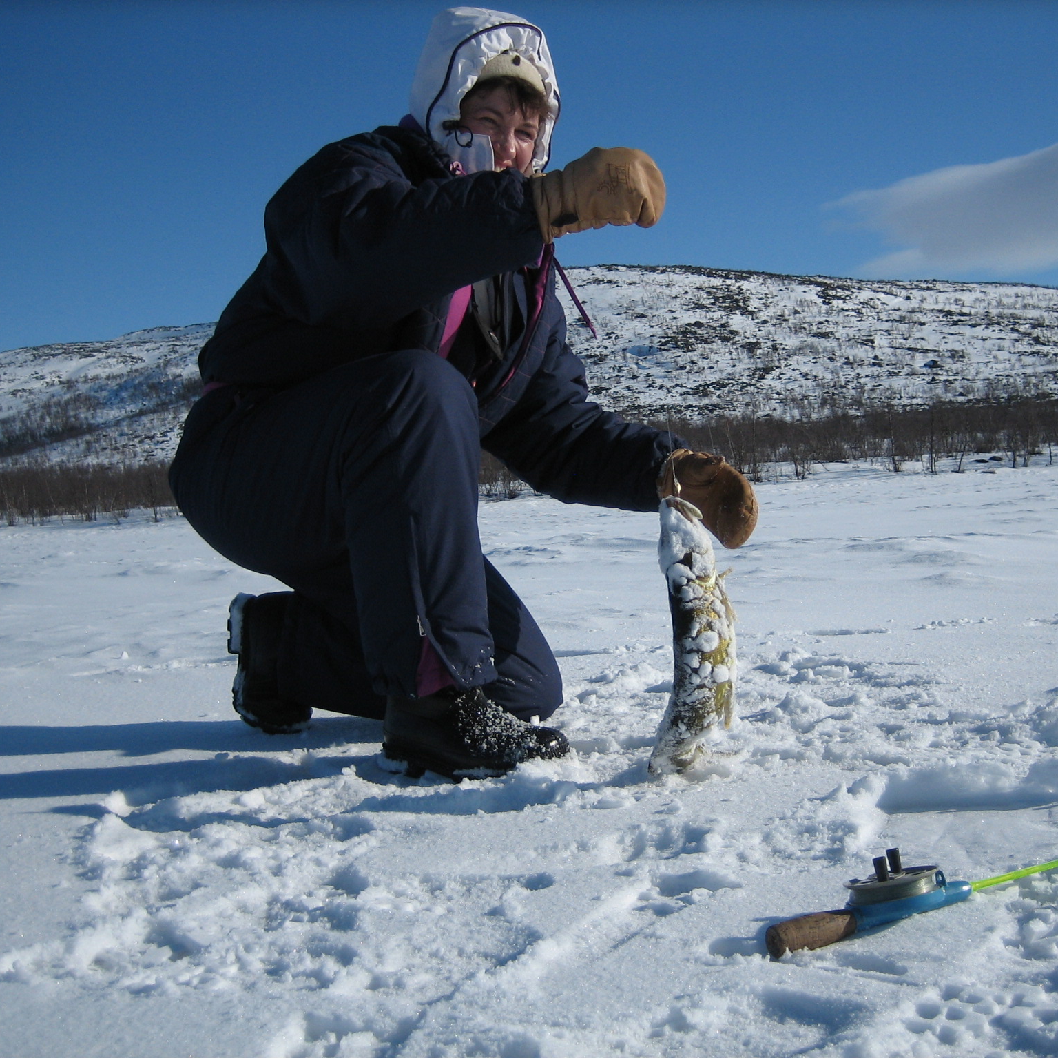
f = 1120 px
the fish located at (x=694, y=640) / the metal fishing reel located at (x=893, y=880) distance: 0.53 m.
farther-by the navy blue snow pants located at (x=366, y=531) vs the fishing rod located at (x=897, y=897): 0.48 m.
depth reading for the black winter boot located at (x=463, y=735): 1.57 m.
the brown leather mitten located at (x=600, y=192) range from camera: 1.37 m.
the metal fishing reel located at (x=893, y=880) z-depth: 1.09 m.
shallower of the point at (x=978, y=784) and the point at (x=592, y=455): The point at (x=978, y=784).
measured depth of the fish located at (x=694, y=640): 1.56 m.
